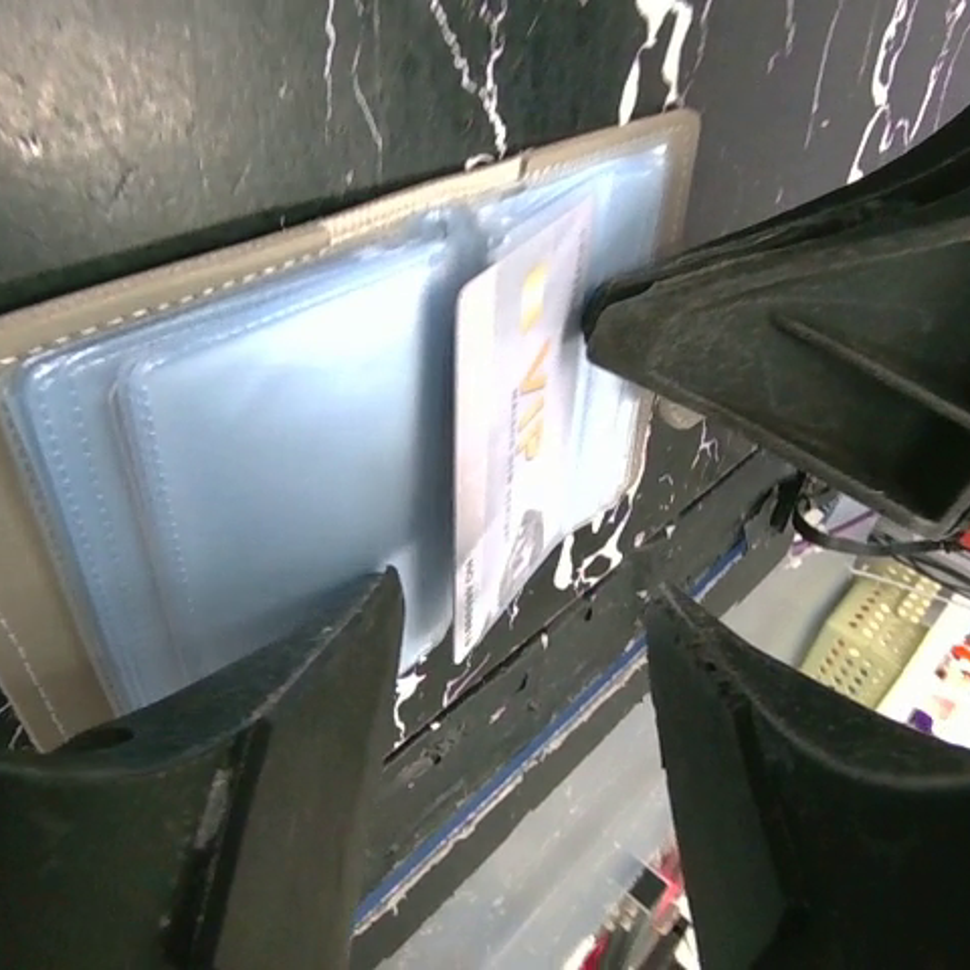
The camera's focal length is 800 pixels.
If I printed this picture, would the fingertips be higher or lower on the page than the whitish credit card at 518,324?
lower

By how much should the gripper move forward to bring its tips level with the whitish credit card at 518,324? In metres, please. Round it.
around 0.03 metres

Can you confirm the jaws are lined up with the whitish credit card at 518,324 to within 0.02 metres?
no

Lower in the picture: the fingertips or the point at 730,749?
the point at 730,749

